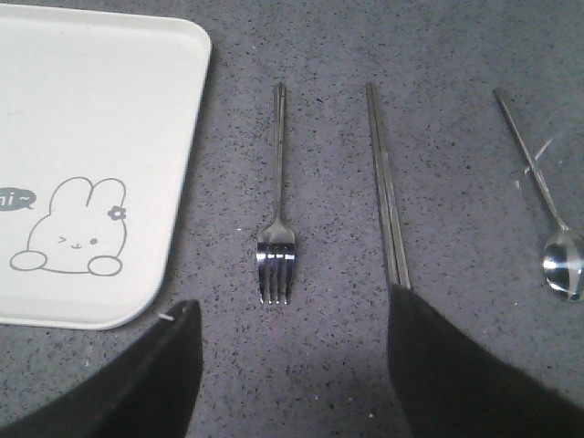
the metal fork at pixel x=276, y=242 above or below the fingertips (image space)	Above
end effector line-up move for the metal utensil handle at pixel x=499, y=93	169 millimeters right, 28 millimeters up
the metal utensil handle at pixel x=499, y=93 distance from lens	376 millimeters
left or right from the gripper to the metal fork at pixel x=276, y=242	Left
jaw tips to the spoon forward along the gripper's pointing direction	165 millimeters
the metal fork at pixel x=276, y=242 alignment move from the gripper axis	12 millimeters left, 53 millimeters down
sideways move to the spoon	172 millimeters right
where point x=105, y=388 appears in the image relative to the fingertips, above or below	Below
